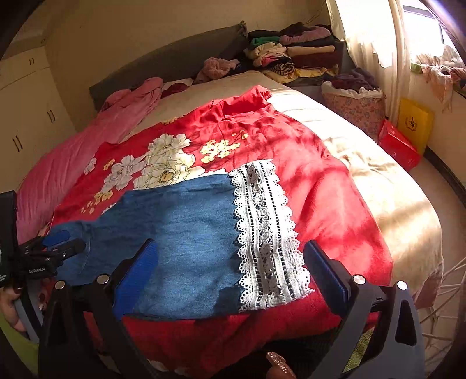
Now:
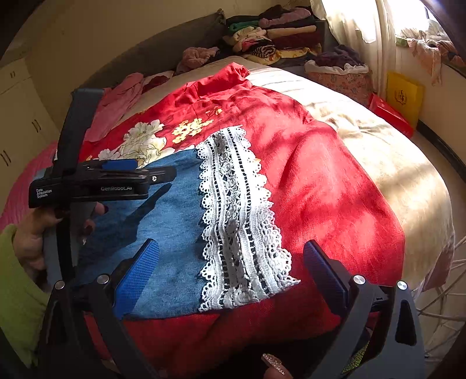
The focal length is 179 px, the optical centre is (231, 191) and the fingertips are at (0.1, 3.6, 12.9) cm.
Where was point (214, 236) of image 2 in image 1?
[249, 255]
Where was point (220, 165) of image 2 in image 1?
[253, 195]
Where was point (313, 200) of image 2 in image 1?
[326, 231]
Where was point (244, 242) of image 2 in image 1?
[277, 262]
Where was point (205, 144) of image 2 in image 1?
[238, 172]
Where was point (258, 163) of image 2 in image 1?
[285, 198]
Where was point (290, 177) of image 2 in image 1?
[310, 212]
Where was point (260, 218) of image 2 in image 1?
[289, 245]
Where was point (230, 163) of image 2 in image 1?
[262, 195]
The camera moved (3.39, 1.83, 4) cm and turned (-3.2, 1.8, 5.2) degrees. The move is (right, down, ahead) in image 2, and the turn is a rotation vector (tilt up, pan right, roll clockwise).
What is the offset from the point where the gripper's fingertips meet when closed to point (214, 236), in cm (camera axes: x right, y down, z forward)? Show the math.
In image 1: (249, 255)
Lens distortion: too large to triangulate
Depth by eye ≈ 14.7 cm
Right of the camera = (x − centre x) × depth / focal length = (214 − 231) × 14.7 / 179 = -1.4 cm
Down from the camera = (y − centre y) × depth / focal length = (236 − 191) × 14.7 / 179 = 3.7 cm
Offset = (right, down, depth) − fingertips = (-1.4, 3.7, 14.7) − (0.1, 3.6, 12.9) = (-1.5, 0.1, 1.8) cm
Would the fingertips close on that exact spot? no
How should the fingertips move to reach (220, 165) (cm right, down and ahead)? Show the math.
In image 1: (253, 195)
Lens distortion: small
With the camera's turn undone = (253, 195) rotated by (3.2, -1.8, -5.2) degrees = (247, 183)
Disparity in x = 247 − 220 = 27 px
Pixels from centre = 247 − 231 = 16 px
Depth = (focal length × move right − pixels from centre × move ahead) / disparity = (179 × 3.39 − 16 × 4) / 27 = (606.81 − 64) / 27 = 542.81 / 27 = 20.1 cm
Right of the camera = (x − centre x) × depth / focal length = (220 − 231) × 20.1 / 179 = -1.2 cm
Down from the camera = (y − centre y) × depth / focal length = (165 − 191) × 20.1 / 179 = -2.9 cm
Offset = (right, down, depth) − fingertips = (-1.2, -2.9, 20.1) − (0.1, 3.6, 12.9) = (-1.3, -6.5, 7.2) cm
Would the fingertips close on that exact spot? no
